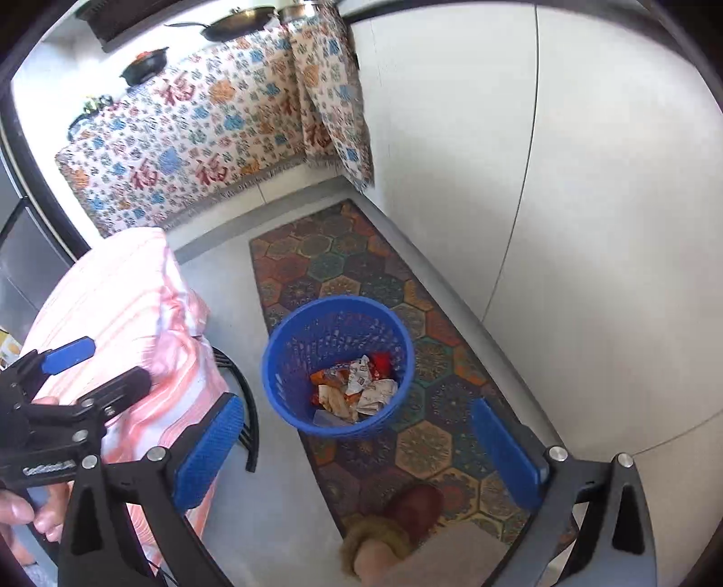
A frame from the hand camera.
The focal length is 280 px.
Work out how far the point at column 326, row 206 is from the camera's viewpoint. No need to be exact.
Estimated at 113 cm.
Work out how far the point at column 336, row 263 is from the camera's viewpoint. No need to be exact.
Estimated at 92 cm.
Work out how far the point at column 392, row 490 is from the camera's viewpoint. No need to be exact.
Estimated at 51 cm.
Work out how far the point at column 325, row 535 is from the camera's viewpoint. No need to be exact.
Estimated at 46 cm.
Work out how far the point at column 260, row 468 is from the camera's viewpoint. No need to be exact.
Estimated at 57 cm.
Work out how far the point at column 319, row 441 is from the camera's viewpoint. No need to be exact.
Estimated at 60 cm.
